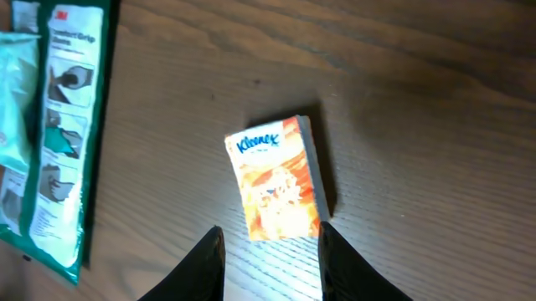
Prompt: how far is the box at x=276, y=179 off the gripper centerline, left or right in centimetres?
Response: 0.6 centimeters to the right

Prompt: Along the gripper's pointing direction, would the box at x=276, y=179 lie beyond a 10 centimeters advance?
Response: no

